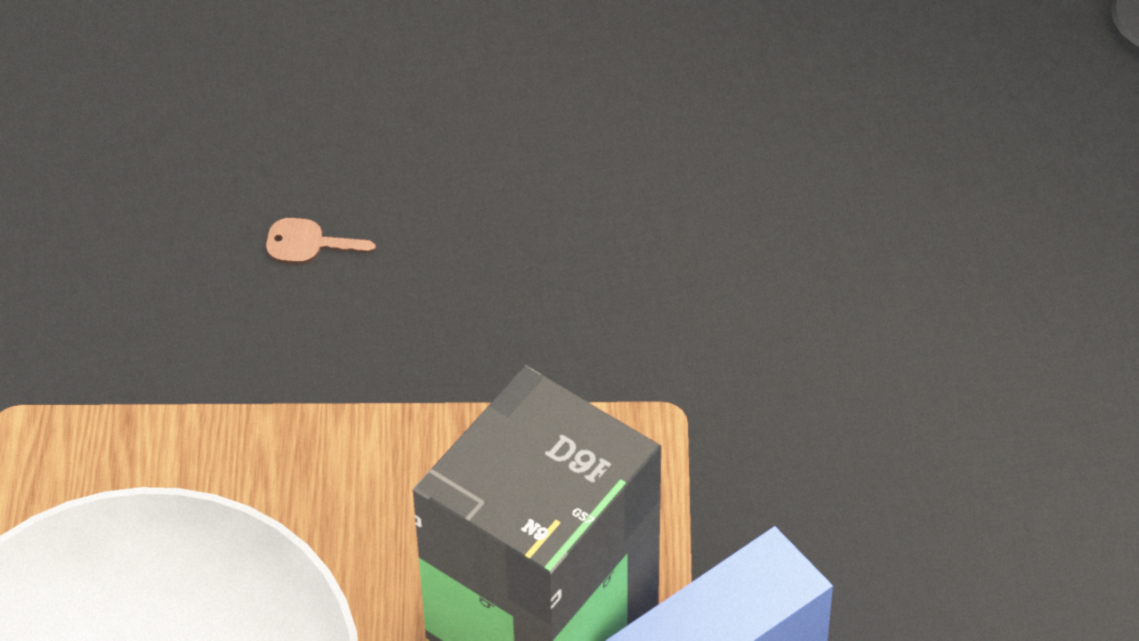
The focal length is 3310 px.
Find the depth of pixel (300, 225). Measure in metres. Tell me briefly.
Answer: It's about 1.49 meters away.
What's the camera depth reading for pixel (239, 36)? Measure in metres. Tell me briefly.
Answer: Close to 1.56 meters.
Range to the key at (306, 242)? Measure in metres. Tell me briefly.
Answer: The key at (306, 242) sits about 1.48 meters away.
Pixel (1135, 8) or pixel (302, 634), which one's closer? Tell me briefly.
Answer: Pixel (302, 634) is nearer.
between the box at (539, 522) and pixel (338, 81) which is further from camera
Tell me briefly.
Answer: Pixel (338, 81) is further.
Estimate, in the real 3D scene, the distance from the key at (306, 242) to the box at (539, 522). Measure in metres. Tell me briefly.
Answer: Roughly 0.29 meters.
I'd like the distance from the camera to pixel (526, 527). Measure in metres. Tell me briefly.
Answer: Around 1.24 meters.
